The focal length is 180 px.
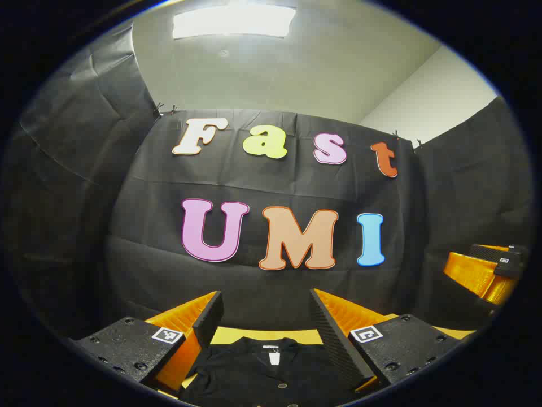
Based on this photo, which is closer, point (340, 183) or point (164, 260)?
point (164, 260)

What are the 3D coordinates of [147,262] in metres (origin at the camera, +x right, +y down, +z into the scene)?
(-0.555, 0.299, 0.626)

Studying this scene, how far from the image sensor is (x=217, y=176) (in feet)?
2.69

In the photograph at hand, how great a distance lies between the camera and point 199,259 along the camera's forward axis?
2.193ft

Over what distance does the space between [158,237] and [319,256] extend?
715mm

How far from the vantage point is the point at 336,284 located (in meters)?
0.67

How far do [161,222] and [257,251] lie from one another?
0.47 meters

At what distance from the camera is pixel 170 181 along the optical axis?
2.611ft

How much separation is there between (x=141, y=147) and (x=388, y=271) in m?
1.53

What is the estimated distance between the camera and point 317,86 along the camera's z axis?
1.61 m

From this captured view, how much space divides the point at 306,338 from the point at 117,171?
4.161ft

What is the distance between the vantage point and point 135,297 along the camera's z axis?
542 millimetres

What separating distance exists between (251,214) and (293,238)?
212 millimetres

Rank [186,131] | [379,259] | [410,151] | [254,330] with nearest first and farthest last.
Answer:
[254,330], [379,259], [410,151], [186,131]

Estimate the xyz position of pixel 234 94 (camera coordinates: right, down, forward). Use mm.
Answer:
(-458, -1589, 1850)

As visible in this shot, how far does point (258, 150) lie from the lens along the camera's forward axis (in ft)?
2.88

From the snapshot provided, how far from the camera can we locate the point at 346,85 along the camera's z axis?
1.49m

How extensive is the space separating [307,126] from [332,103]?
1.41 metres

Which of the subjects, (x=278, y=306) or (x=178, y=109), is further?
(x=178, y=109)

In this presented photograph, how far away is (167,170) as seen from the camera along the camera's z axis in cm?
81.7

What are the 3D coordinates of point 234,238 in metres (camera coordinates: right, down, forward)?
(-0.150, 0.163, 0.712)

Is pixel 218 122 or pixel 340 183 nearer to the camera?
pixel 340 183

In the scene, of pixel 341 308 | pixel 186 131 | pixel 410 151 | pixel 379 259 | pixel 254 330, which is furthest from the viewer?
pixel 186 131
